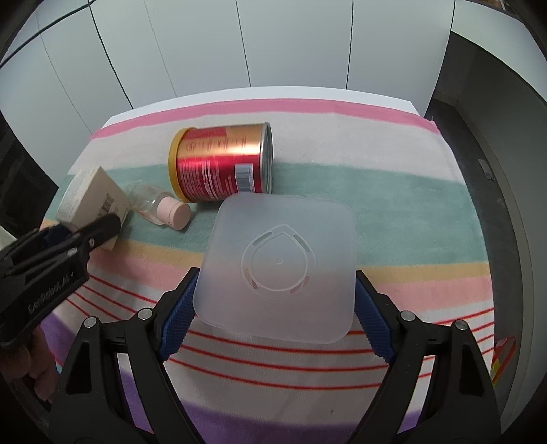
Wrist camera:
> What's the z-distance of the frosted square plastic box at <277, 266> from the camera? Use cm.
10.0 cm.
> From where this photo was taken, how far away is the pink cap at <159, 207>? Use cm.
13.6 cm.
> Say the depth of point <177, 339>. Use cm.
7.1 cm.
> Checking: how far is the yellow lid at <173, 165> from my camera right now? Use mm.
119 mm.
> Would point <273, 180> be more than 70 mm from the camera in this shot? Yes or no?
Yes.
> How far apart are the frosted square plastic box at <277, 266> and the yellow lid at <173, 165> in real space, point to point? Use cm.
8.8 cm.
